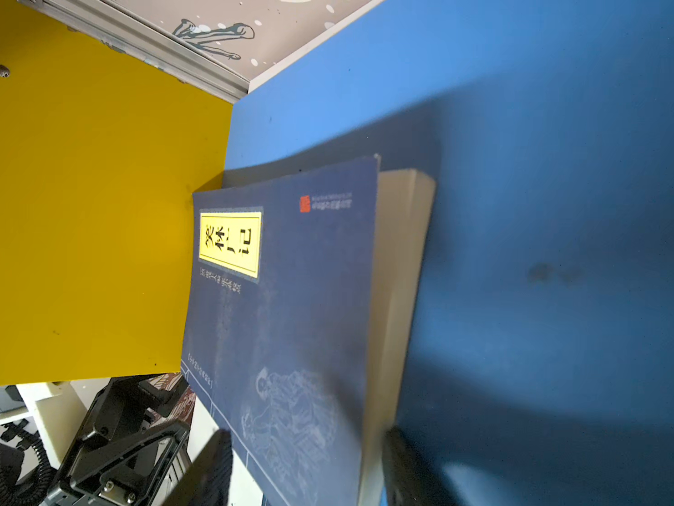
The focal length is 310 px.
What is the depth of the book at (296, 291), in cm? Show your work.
Actual size ≈ 12.8 cm
Edge pixels: (262, 491), (318, 169)
Apparent size = √((318 − 262)² + (491 − 169)²) = 327 px
Depth = focal length × actual size / apparent size = 310 × 12.8 / 327 = 12.1 cm
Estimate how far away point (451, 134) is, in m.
0.093
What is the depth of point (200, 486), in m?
0.070
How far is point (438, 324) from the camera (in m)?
0.091
